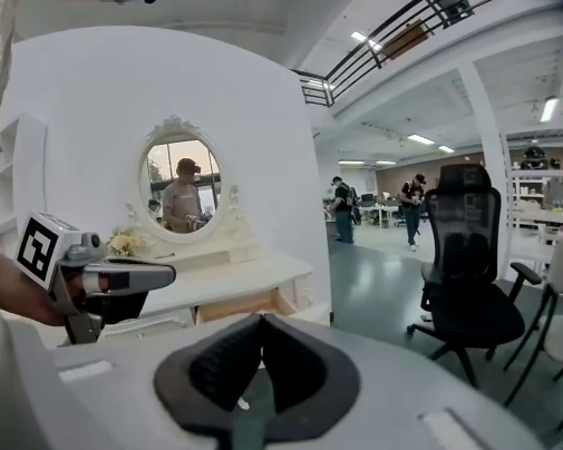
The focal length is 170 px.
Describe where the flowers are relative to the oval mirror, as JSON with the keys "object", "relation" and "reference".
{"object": "flowers", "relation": "next to", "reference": "oval mirror"}
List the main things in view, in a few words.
Oval mirror, white dressing table, flowers, office chair, people, grippers, shelves
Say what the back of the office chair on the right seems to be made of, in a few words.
Black mesh
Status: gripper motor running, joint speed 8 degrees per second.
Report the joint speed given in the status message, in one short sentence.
The joint speed is 8 degrees per second.
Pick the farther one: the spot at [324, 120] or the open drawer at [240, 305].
the spot at [324, 120]
